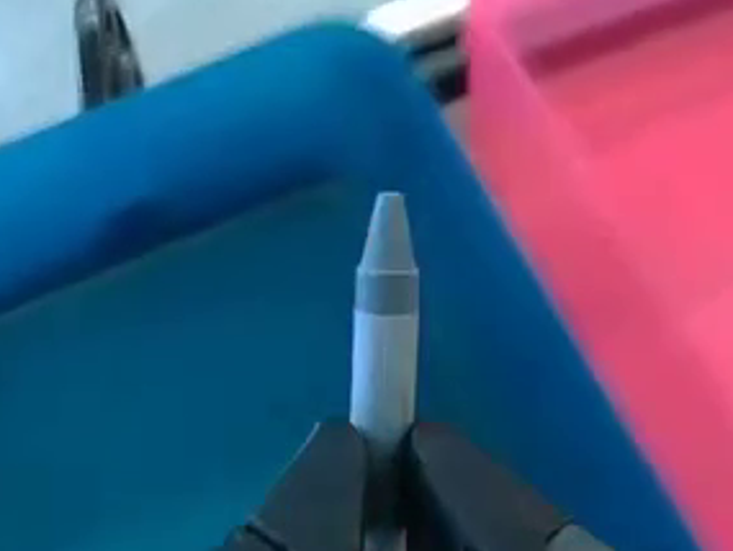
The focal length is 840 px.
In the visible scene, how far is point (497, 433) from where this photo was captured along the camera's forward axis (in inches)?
9.35

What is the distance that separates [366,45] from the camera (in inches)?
8.69

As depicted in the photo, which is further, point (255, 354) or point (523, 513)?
point (255, 354)

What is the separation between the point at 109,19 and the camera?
0.264 metres

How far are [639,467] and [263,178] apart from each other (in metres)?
0.139

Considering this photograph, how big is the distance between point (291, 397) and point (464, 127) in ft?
0.353

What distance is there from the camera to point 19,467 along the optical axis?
23.2cm

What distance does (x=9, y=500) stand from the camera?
0.228 m

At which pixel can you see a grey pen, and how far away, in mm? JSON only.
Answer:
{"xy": [376, 402], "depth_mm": 104}

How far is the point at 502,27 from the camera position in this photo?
260mm

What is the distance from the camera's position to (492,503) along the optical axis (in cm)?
8.0

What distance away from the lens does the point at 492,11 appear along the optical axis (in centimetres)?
24.9

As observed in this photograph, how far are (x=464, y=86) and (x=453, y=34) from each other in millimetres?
19

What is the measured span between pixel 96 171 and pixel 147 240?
0.127 ft

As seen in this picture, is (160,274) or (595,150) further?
(595,150)

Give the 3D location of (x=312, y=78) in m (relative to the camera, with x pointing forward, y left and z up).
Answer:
(0.231, 0.015, 0.054)

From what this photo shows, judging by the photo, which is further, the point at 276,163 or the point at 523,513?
the point at 276,163

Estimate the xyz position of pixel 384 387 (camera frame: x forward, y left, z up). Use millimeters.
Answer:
(105, -2, -14)
